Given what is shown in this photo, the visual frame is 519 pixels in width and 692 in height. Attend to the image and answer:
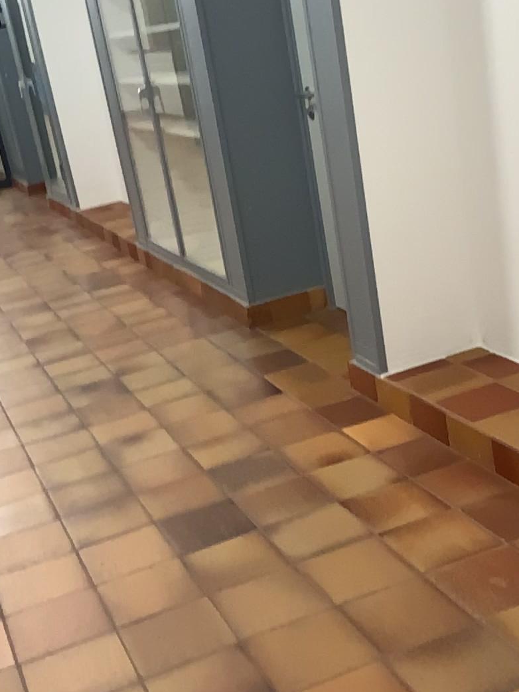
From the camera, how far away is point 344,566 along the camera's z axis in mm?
2745

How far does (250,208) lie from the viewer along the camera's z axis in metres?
4.91

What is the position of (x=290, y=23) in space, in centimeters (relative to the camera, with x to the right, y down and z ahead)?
(13, -140, 467)

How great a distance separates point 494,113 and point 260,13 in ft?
5.48

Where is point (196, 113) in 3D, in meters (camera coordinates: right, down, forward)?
(-0.29, -1.04, 4.79)

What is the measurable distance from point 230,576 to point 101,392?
5.90 ft

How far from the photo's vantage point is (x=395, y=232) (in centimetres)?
366

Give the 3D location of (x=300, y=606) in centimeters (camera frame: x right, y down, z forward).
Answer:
(10, 65, 260)

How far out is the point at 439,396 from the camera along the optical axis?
351 centimetres

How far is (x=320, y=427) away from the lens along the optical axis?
3.65m

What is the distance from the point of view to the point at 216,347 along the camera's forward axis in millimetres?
4747

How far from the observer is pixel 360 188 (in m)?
3.57

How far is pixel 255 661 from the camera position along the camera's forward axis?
95.0 inches

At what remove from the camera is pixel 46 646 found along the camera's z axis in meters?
2.63
